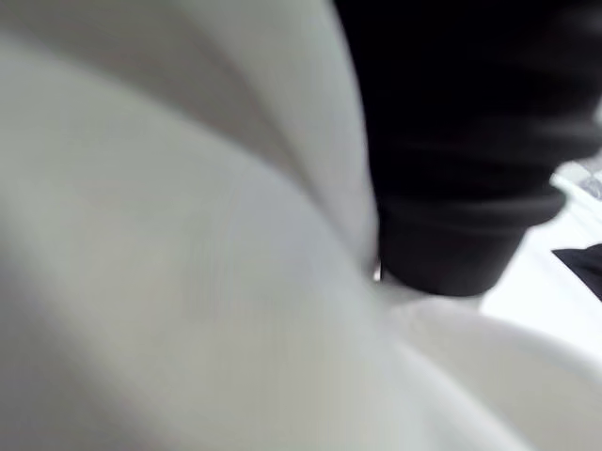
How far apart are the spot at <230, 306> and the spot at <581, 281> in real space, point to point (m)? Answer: approx. 0.198 m
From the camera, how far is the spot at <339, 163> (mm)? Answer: approx. 63 mm
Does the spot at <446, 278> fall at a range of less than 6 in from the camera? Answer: yes
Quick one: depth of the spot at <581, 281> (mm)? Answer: approx. 161 mm
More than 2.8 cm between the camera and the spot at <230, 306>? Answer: yes
